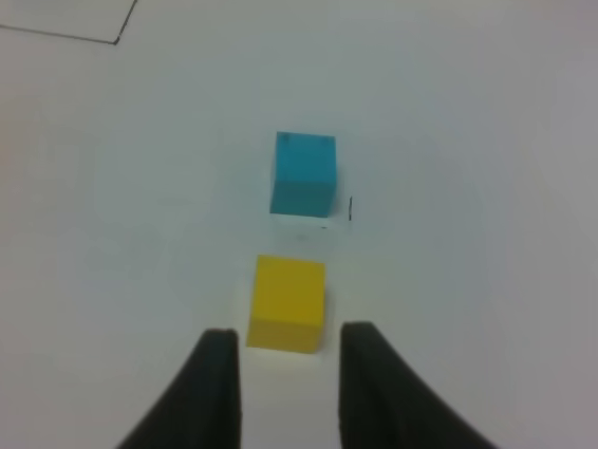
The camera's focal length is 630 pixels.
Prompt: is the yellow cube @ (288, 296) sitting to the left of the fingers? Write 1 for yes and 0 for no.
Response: 0

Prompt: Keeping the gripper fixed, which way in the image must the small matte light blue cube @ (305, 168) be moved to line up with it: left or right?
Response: left

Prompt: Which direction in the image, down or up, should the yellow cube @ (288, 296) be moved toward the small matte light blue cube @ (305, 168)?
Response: up

